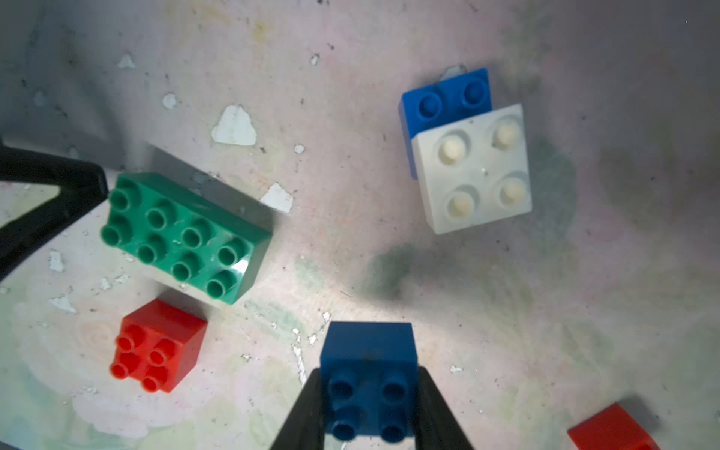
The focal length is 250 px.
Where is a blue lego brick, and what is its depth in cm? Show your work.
Pixel: (368, 358)
Edge pixels: (322, 381), (417, 383)
Apparent span = √((417 − 322)² + (383 − 381)²) = 95 px
Real span ≈ 3.1 cm
Distance = focal length × real span ÷ apparent span = 250 × 3.1 ÷ 95 = 8.2 cm
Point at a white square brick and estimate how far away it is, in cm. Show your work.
Pixel: (471, 155)
Edge pixels: (463, 119), (488, 222)
Apparent span = √((488 − 463)² + (222 − 119)²) = 106 px
Real span ≈ 3.2 cm
Distance = focal length × real span ÷ apparent span = 250 × 3.2 ÷ 106 = 7.5 cm
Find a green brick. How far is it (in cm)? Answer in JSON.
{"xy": [166, 225], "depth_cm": 10.8}
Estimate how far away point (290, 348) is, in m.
0.145
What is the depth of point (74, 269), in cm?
14.2
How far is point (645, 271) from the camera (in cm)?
12.5
